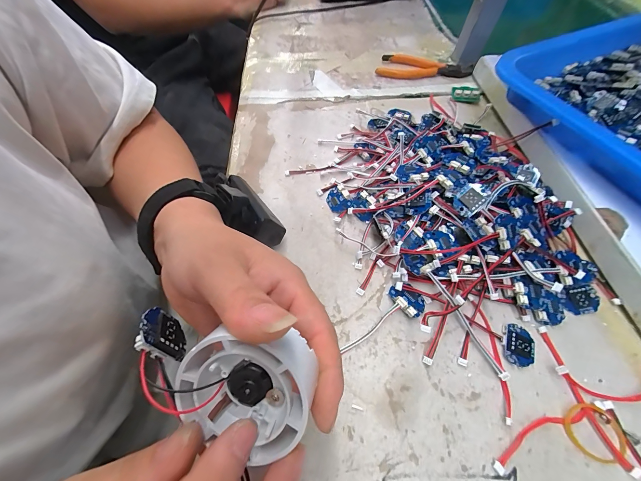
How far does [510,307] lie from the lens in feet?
0.70

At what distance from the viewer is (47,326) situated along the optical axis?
135 millimetres

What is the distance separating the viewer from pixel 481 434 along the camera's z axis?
0.559 ft

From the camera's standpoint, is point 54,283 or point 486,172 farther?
point 486,172

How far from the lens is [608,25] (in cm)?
31.0

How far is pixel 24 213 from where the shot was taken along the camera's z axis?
0.435ft

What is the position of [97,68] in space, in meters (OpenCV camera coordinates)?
(-0.170, -0.131, 0.205)

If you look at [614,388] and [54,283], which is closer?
[54,283]

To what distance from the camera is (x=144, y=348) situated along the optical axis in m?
0.11

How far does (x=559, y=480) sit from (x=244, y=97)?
1.497ft

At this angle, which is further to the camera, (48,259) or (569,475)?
(569,475)

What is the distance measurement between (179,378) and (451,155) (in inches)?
10.71

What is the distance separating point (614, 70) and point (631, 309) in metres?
0.29

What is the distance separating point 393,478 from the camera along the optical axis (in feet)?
0.52

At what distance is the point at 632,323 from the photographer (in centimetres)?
20.6

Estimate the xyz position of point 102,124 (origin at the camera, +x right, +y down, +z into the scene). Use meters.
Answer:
(-0.171, -0.091, 0.211)

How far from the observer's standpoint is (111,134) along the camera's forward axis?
0.22m

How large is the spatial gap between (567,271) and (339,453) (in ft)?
0.71

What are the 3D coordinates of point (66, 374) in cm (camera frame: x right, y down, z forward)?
(-13.7, 7.3, 14.6)

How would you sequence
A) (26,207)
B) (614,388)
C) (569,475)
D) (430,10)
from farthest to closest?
(430,10) → (614,388) → (569,475) → (26,207)

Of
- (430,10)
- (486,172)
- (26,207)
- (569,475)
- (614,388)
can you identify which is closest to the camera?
(26,207)

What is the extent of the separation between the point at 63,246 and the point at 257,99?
287mm

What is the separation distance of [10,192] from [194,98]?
2.081 feet
